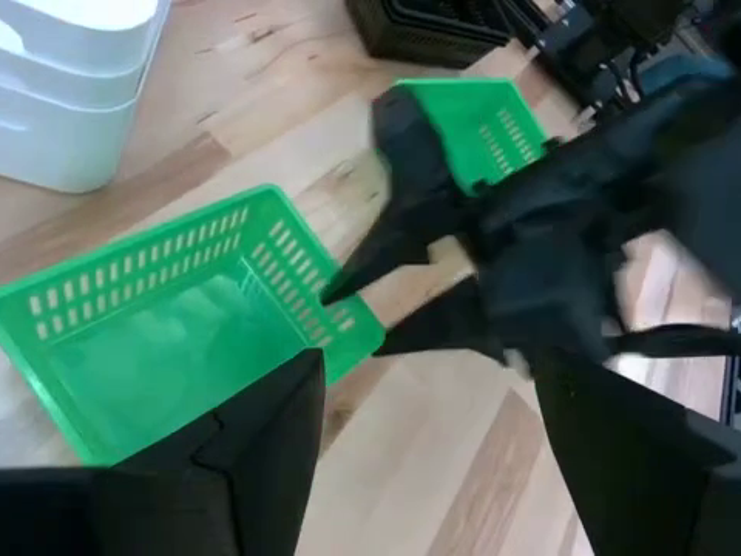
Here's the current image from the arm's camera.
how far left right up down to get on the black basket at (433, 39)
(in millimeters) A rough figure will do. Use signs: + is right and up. 34, 112
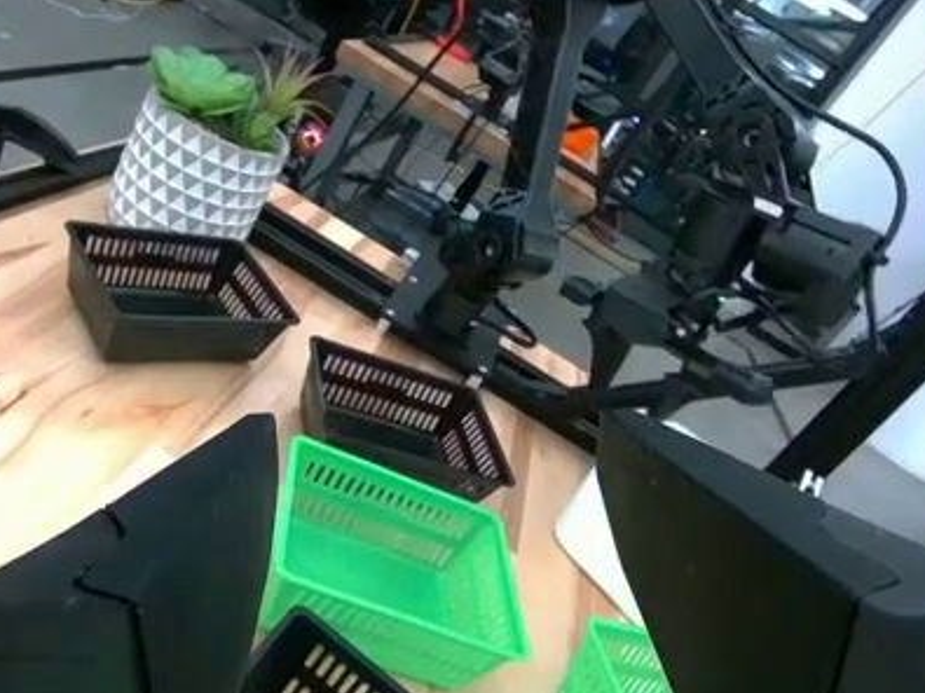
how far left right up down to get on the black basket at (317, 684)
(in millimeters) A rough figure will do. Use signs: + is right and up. -36, -242
